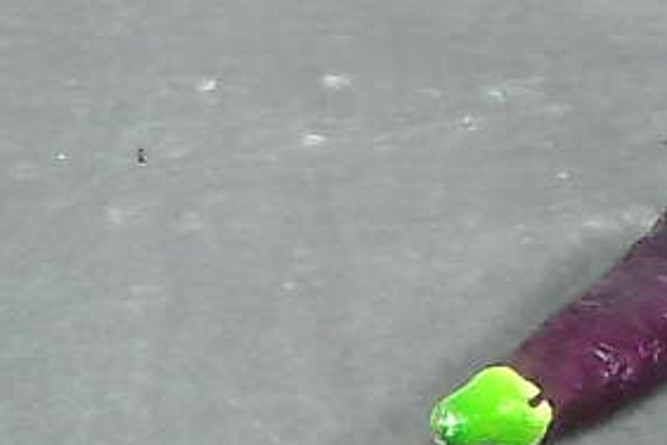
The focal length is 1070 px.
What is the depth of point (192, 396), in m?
0.33
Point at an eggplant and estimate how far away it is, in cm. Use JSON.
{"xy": [637, 315], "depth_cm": 31.5}
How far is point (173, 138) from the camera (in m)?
0.48
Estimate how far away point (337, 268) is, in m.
0.39
